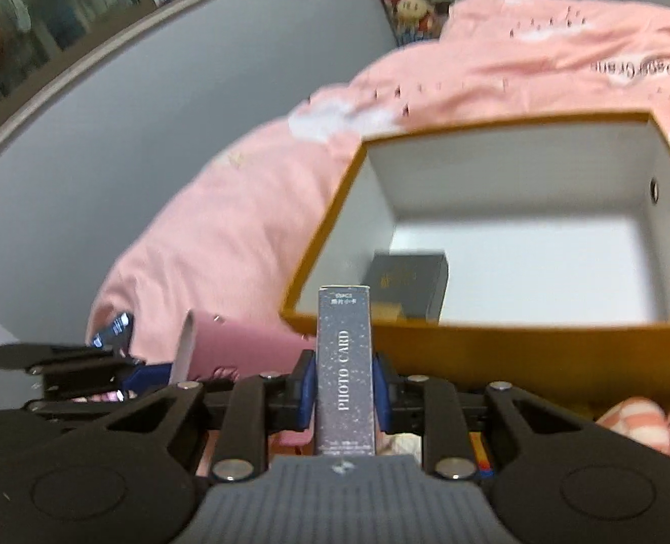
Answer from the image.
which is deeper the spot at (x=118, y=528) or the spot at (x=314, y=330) the spot at (x=314, y=330)
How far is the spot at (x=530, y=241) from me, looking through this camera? ~0.342 m
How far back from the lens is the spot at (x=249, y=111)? ~1.314 m
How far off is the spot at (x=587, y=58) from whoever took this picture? ~0.473 m
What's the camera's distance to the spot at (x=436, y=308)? ~0.328 m
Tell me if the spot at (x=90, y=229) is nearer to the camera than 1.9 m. yes
